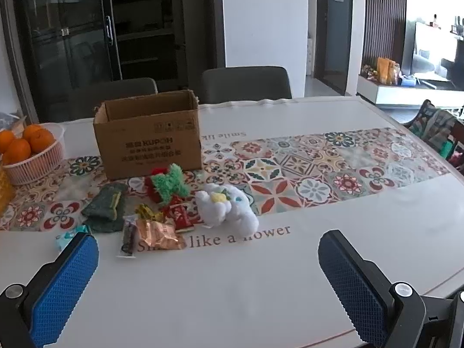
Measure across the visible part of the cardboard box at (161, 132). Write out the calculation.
True size: about 22.8 cm
Opposite edges: (97, 141), (199, 128)
Size in the image = sqrt((199 - 97)^2 + (141 - 128)^2) = 103 px
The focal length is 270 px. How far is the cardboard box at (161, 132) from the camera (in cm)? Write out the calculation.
Depth = focal length * true size / size in the image = 270 * 22.8 / 103 = 59.8 cm
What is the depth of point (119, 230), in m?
0.471
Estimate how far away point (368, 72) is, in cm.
244.1
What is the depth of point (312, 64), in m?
3.702
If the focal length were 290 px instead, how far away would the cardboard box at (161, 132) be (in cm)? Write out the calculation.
Depth = focal length * true size / size in the image = 290 * 22.8 / 103 = 64.2 cm
